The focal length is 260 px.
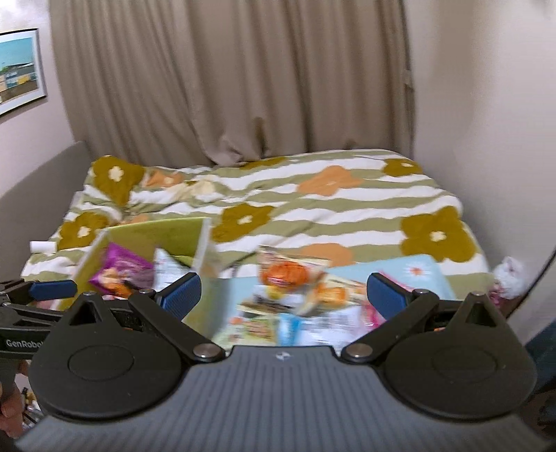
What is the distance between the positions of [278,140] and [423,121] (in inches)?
32.27

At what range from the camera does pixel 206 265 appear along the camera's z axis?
1.246 feet

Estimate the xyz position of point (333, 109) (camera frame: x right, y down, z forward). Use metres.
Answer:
(0.286, -0.586, 1.363)

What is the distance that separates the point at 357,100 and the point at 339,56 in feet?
0.88

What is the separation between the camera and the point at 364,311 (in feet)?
1.07

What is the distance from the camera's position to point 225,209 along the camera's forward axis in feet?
3.44

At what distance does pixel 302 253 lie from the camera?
780mm

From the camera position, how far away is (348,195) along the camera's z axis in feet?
3.28

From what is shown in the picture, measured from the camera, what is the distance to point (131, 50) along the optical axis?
42.52 inches

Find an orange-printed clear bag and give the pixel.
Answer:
(285,273)

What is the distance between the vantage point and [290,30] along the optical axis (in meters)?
1.13

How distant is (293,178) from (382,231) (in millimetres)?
494

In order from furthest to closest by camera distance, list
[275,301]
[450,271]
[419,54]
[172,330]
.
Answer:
[419,54], [450,271], [275,301], [172,330]

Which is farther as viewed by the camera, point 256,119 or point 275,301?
point 256,119

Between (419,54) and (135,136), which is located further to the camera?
(135,136)

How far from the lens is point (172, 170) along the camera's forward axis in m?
1.46

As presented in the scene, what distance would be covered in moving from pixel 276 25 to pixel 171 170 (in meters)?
1.02

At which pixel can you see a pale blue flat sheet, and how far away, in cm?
(413, 268), 44.2 cm

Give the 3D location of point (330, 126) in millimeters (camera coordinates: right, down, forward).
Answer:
(278, -504, 1419)
